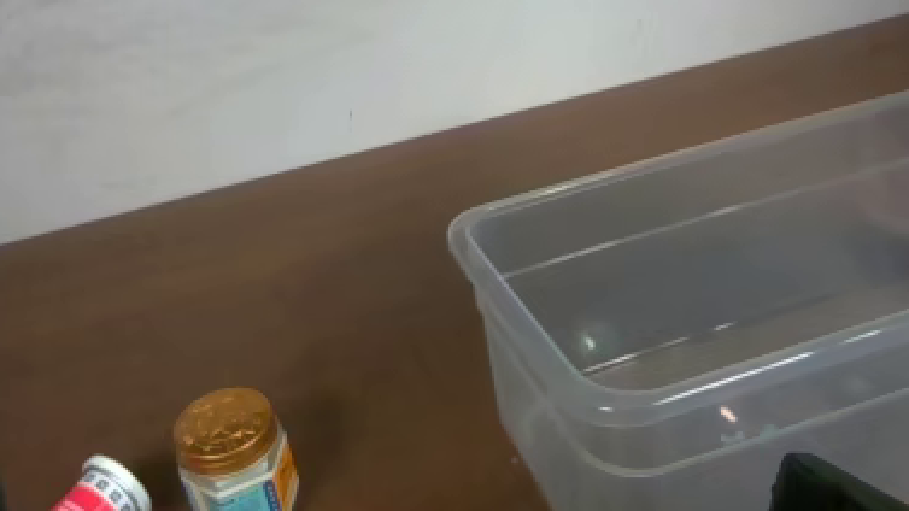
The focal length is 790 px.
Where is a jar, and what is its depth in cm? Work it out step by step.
Position in the image: (230, 437)
Endpoints: (184, 481), (287, 447)
Span in the image = √((287 − 184)² + (481 − 447)²) = 108 px
Physical span ≈ 4.1 cm
Distance = focal length × physical span / span in the image = 790 × 4.1 / 108 = 30.0 cm
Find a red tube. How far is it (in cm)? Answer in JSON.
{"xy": [107, 502], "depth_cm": 30.8}
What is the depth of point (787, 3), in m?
0.71
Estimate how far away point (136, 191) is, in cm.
61.4
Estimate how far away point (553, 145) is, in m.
0.61
